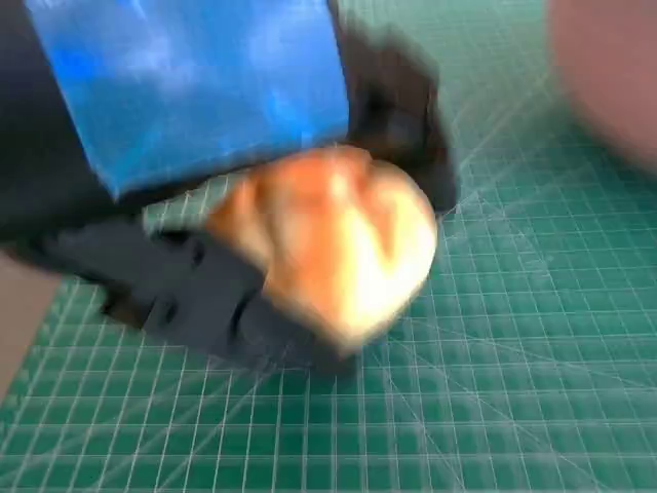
nearer the camera? pixel (503, 371) or pixel (553, 236)
Return JSON. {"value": "pixel (503, 371)"}
Find the depth of pixel (496, 317). Use inches. Return JSON. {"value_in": 6.0}
what depth is pixel (517, 302) at
Use inches. Return JSON. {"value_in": 6.1}
Quick one: pixel (580, 202) or pixel (155, 477), which is farther out from the camera? Return JSON. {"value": "pixel (580, 202)"}
Judging from the image, how far is pixel (498, 442) from pixel (553, 236)? Use inches. Return JSON. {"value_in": 3.6}
I want to know how far pixel (498, 442) is from the camera. Use inches. Return JSON. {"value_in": 4.9}
Say how far pixel (155, 477) is from pixel (503, 371). Use inches. Return JSON. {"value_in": 4.7}
